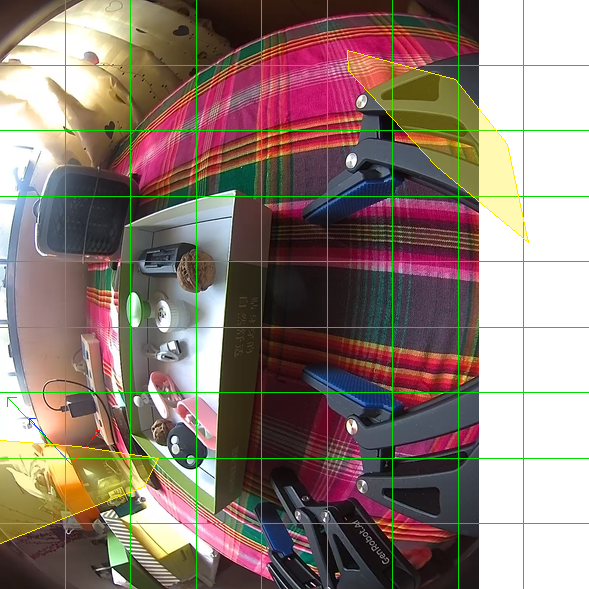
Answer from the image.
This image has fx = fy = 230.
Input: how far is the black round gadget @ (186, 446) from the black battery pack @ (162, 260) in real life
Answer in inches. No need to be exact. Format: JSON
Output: {"answer_in": 6}
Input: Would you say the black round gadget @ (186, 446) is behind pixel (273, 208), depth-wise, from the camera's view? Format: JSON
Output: {"answer": true}
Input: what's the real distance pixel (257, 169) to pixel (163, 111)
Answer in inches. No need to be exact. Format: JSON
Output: {"answer_in": 10}
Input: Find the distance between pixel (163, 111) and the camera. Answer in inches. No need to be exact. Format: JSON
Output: {"answer_in": 10}
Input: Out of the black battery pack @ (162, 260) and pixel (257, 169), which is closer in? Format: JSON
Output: {"answer": "pixel (257, 169)"}
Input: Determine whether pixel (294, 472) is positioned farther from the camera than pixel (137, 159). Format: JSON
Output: {"answer": false}
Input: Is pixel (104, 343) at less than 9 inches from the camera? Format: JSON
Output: {"answer": false}
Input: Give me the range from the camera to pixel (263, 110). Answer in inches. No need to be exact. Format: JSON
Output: {"answer_in": 5}
